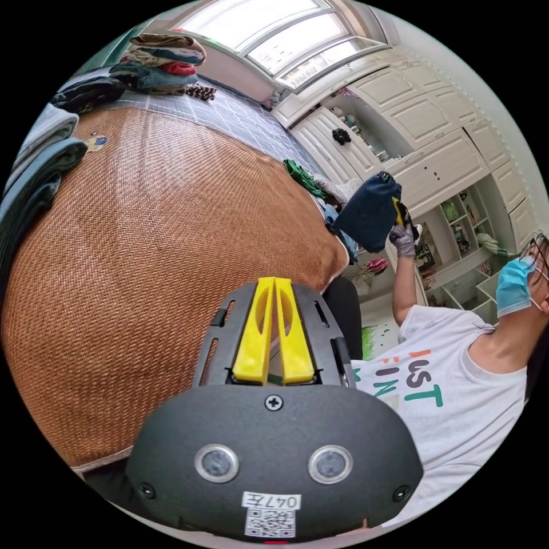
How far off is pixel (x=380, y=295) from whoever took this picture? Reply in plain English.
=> Along the camera's viewing axis, pixel (x=380, y=295) is 2444 millimeters out.
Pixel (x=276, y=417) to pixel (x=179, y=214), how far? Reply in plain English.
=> The vector from pixel (x=276, y=417) to pixel (x=179, y=214) has a length of 341 millimeters.
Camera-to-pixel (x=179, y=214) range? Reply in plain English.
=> The distance between the lens and pixel (x=179, y=214) is 266 millimeters.
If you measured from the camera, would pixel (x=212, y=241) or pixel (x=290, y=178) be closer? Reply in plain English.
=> Of pixel (x=212, y=241) and pixel (x=290, y=178), the camera is closer to pixel (x=212, y=241).
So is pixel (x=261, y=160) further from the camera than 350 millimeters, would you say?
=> yes
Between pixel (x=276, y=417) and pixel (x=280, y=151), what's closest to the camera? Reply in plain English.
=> Pixel (x=276, y=417) and pixel (x=280, y=151) differ in depth, and the closer of them is pixel (x=276, y=417).
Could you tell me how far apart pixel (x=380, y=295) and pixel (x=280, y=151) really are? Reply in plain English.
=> Pixel (x=380, y=295) and pixel (x=280, y=151) sit about 2607 millimeters from each other.
